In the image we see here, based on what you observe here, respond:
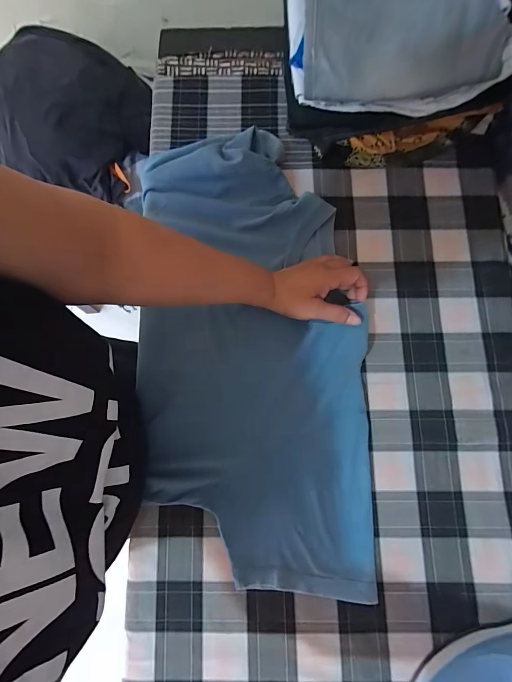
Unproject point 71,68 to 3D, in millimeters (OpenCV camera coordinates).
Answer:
(-361, -532, 661)

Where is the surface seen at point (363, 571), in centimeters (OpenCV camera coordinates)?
(12.6, 27.1, 39.7)

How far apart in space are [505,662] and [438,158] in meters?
0.623

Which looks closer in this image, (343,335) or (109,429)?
(109,429)

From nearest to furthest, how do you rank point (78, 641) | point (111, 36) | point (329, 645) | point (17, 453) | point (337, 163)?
point (17, 453)
point (78, 641)
point (329, 645)
point (337, 163)
point (111, 36)

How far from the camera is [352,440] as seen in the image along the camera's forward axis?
42.3cm

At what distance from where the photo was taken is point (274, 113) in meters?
0.525

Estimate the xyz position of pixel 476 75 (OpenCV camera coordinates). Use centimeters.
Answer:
(24.0, -28.9, 36.7)

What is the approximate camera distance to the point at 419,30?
38.6cm

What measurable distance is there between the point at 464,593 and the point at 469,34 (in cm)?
62.7

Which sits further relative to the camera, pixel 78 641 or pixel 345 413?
pixel 345 413

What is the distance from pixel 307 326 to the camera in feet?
1.381

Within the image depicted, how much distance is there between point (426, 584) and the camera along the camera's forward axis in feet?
1.310

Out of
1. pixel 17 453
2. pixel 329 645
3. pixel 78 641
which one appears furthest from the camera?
pixel 329 645

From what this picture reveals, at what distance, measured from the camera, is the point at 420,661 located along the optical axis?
38.3cm

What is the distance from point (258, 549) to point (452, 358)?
0.343m

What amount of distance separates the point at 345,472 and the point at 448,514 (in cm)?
13.3

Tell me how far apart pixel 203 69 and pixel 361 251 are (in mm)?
387

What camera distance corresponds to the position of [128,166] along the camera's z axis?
2.252ft

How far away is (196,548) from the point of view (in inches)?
16.23

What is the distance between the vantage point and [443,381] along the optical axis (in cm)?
43.9

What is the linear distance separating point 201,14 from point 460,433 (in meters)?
1.005

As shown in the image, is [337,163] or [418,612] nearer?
[418,612]
